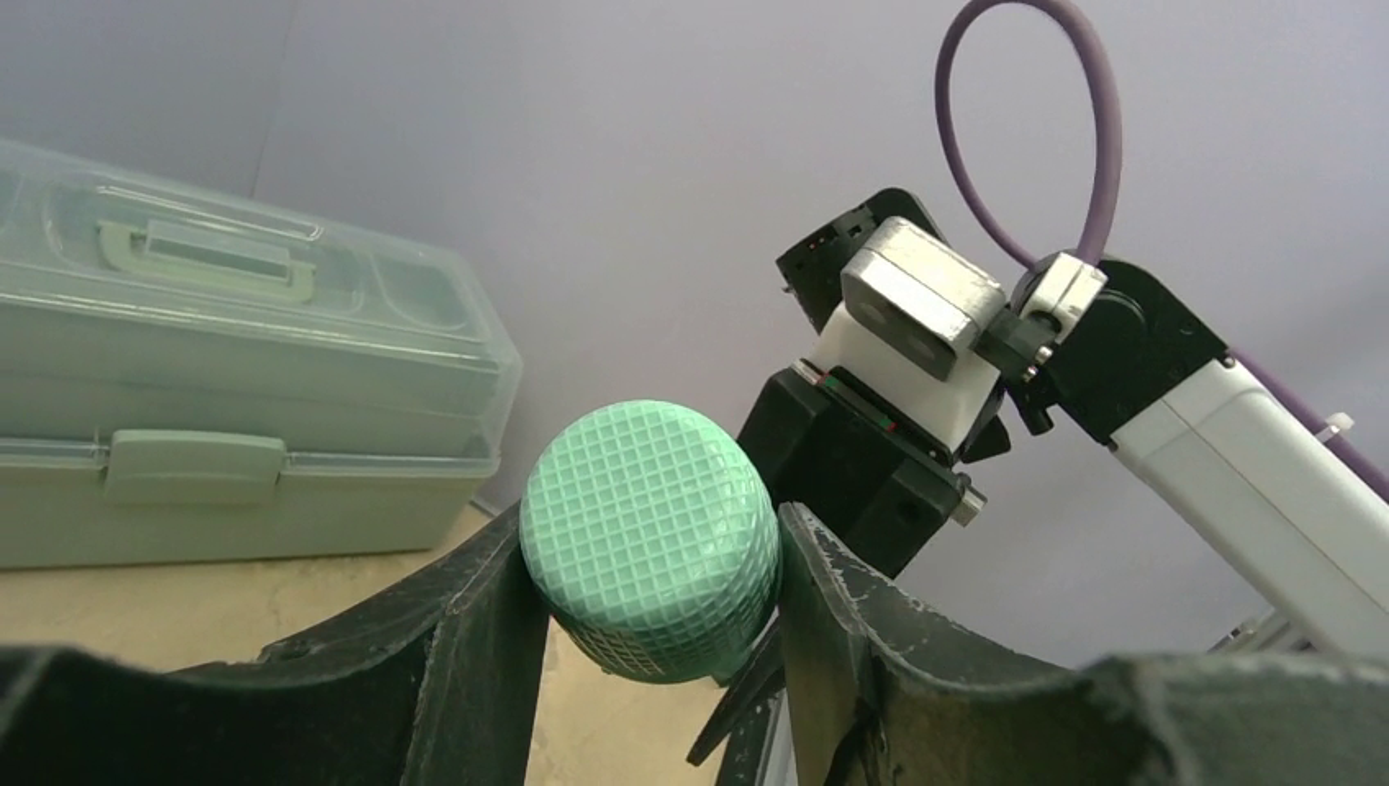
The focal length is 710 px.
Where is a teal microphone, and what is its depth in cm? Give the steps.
Pixel: (649, 519)
Endpoints: (649, 402), (649, 682)
Size in the image = 682 - 402 = 280 px
Actual size ≈ 4.4 cm
Distance = focal length · actual size / size in the image = 710 · 4.4 / 280 = 11.2 cm
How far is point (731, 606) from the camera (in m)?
0.11
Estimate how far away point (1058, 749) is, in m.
0.04
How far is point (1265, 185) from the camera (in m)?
0.49
